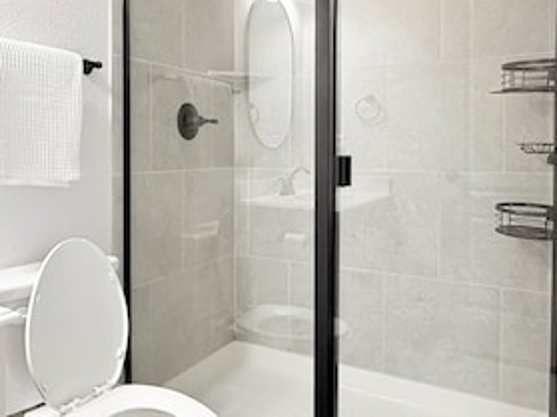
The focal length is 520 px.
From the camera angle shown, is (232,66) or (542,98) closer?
(542,98)

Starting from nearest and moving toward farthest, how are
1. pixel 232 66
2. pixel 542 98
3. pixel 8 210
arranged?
pixel 8 210
pixel 542 98
pixel 232 66

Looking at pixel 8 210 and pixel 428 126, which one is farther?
pixel 428 126

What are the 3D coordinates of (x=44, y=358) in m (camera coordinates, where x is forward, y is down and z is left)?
(1.31, 0.38, 0.60)

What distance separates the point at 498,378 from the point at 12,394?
1595 mm

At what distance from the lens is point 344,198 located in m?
1.73

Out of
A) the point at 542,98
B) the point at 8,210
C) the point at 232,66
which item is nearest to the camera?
the point at 8,210

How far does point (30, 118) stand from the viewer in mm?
1319

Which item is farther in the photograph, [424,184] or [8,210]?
[424,184]

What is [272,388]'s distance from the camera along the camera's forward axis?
2.14 metres

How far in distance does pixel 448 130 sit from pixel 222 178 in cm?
86

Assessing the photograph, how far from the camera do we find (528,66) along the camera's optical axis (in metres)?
1.70

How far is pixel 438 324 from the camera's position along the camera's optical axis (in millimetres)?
2066

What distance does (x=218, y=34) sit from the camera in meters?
2.00

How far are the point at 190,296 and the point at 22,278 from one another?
854 mm

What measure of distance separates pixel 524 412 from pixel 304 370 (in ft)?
2.40

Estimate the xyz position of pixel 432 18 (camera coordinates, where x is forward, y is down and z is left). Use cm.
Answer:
(186, -67, -53)

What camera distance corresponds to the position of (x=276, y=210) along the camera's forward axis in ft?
6.75

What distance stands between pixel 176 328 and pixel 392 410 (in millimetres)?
854

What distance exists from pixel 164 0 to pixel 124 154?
23.6 inches

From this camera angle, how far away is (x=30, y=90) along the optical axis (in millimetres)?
1314

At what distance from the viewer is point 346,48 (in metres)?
1.69

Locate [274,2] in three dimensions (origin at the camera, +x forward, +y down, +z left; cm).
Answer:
(190, -77, 2)
